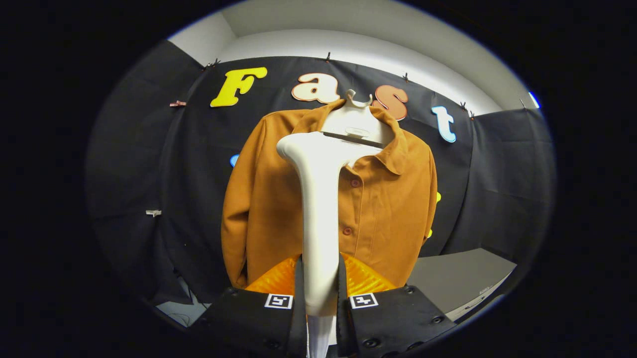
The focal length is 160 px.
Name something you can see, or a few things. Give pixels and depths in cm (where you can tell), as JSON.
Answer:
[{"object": "orange-brown jacket", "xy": [382, 209], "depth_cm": 28.4}, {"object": "grey desk", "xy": [462, 279]}, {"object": "black cloth wall", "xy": [149, 163]}, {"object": "white garment steamer", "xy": [318, 209], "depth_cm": 12.2}, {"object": "white hanger", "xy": [356, 125]}]

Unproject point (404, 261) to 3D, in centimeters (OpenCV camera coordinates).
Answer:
(17.1, 18.3, 27.5)

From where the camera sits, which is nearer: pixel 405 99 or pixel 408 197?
pixel 408 197

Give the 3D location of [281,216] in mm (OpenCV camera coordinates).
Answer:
(-70, 59, 265)

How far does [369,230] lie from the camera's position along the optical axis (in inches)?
10.98

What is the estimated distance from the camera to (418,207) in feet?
0.941

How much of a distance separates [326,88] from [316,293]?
86.6 centimetres

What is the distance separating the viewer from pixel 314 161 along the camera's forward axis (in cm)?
13.1

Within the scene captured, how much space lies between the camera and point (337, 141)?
0.292m

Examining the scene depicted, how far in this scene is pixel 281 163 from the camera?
0.892 ft

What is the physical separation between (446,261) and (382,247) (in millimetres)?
335

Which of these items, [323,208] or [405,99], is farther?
[405,99]

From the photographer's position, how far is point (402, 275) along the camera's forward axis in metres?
0.269

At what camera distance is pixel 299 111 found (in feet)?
0.989

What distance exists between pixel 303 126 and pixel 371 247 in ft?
0.935

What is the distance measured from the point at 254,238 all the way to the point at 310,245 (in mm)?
189

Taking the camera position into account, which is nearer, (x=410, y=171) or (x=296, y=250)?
(x=296, y=250)

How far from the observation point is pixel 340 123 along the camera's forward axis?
298mm
